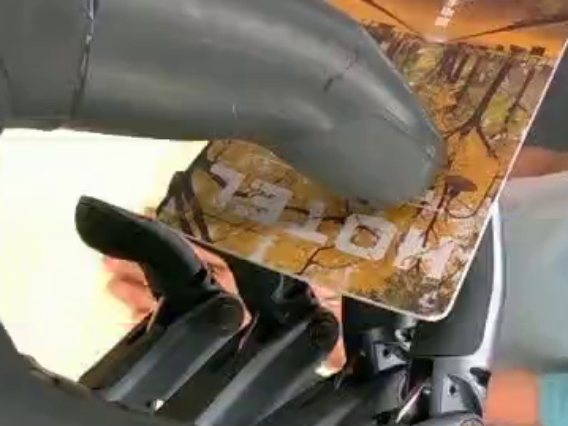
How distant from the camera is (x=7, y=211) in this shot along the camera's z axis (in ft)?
1.479

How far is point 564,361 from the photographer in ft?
2.394

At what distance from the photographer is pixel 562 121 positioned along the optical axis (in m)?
2.296

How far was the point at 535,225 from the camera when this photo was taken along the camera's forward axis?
2.593 ft

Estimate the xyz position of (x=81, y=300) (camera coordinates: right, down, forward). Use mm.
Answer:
(-129, 58, 480)

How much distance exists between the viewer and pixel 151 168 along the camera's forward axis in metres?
0.509

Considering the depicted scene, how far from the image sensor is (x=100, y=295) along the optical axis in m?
0.487

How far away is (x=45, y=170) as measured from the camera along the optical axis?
0.464 m

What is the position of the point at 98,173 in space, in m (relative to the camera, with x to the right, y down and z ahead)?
(-0.117, -0.024, 0.485)

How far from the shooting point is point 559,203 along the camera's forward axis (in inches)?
31.01

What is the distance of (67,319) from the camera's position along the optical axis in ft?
1.556
